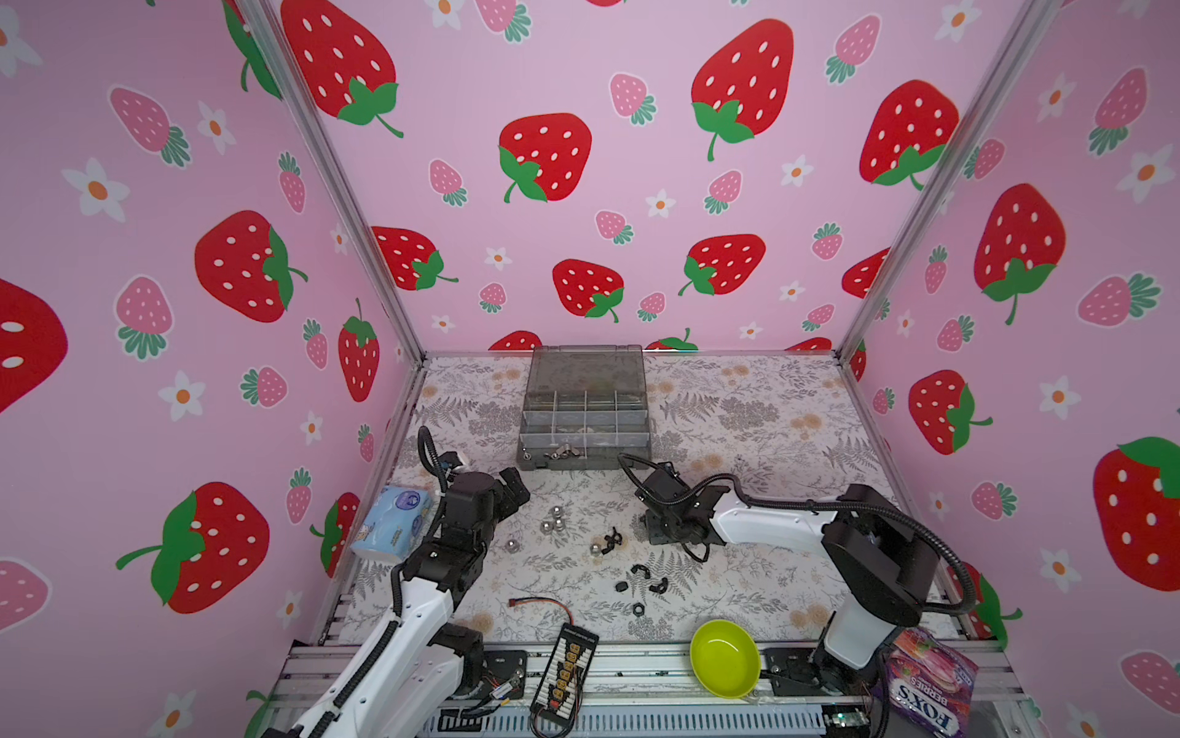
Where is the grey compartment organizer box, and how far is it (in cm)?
(588, 409), 112.1 cm
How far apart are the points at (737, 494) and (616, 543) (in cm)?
35.3
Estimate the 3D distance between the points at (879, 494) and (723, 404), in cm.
62.9
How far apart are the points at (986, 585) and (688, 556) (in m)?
0.55
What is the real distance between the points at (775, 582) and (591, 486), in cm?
40.8
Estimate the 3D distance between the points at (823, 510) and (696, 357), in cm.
75.4
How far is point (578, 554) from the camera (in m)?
0.89
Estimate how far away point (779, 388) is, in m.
1.17
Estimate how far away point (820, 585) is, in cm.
84.8
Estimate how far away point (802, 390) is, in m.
1.16
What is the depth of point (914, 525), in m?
0.42
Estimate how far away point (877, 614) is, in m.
0.49
